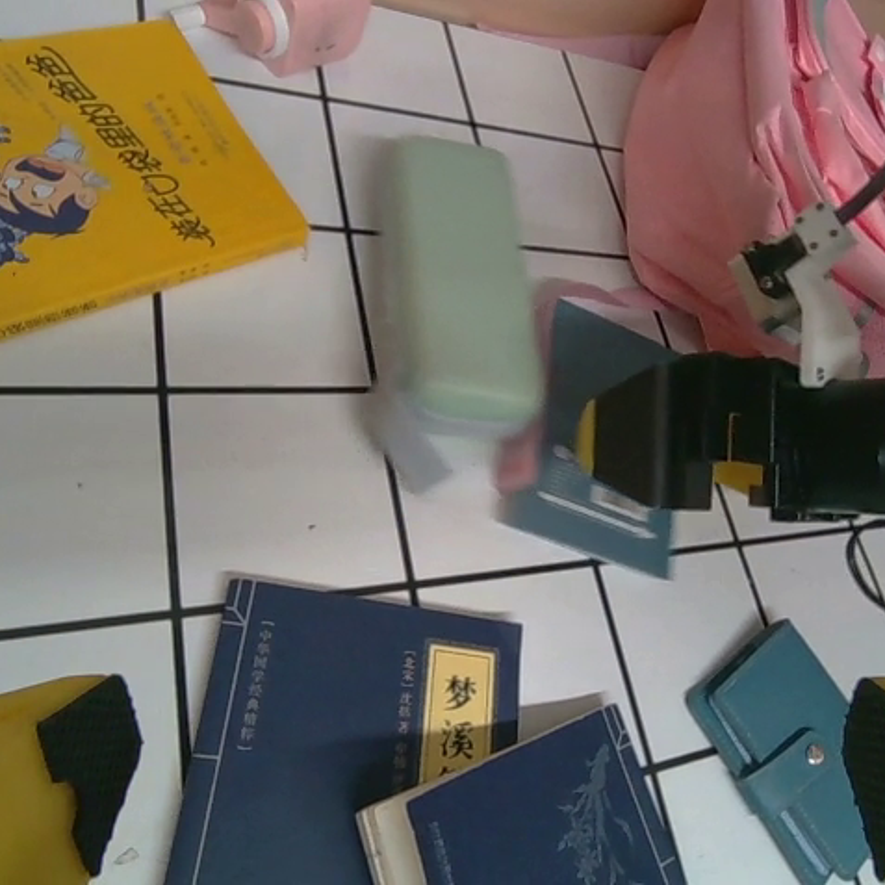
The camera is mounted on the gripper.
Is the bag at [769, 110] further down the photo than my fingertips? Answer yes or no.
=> no
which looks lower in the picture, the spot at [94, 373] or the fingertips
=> the fingertips
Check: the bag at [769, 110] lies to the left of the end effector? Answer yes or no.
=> no
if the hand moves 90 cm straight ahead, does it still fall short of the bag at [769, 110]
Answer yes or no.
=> no
